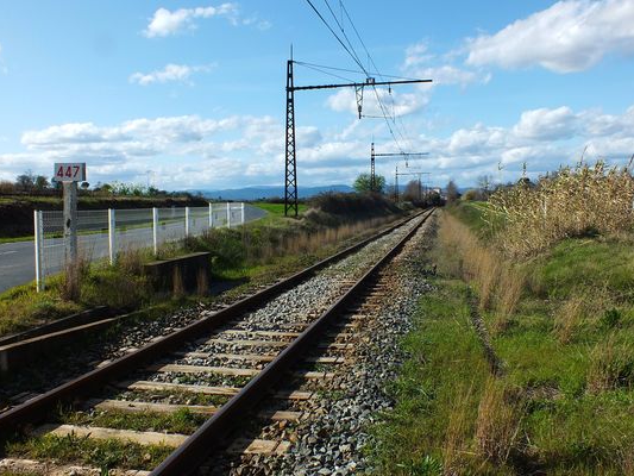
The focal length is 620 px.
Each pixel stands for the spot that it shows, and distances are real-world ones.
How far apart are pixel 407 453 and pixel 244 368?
324 centimetres

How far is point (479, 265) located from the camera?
16.4 meters

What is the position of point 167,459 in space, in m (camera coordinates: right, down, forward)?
(-1.08, 1.61, 4.52)

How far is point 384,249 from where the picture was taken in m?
26.0

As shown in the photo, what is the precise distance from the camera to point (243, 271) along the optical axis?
59.6 ft

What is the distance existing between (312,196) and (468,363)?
4695 cm

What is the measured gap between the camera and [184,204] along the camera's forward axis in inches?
2313

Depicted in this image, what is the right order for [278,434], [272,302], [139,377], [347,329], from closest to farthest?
[278,434] < [139,377] < [347,329] < [272,302]

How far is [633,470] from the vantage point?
13.9 feet

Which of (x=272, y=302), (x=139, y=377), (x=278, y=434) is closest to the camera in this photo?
(x=278, y=434)

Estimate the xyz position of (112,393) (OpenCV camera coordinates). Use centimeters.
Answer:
(-215, 163, 658)

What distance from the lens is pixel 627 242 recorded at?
16.8 meters

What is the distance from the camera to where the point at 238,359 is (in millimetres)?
7948

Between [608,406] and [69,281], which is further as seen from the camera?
[69,281]

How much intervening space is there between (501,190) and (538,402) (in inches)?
672

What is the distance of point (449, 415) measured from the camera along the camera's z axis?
17.7 feet

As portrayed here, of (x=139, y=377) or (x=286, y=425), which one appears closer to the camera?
(x=286, y=425)

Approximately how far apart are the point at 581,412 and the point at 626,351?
1.79 meters

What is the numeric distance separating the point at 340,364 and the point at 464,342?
5.53 ft

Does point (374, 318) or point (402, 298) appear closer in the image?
point (374, 318)

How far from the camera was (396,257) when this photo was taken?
71.6 feet

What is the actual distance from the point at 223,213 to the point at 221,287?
12260mm

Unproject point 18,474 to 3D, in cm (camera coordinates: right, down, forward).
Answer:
(-219, 173, 460)
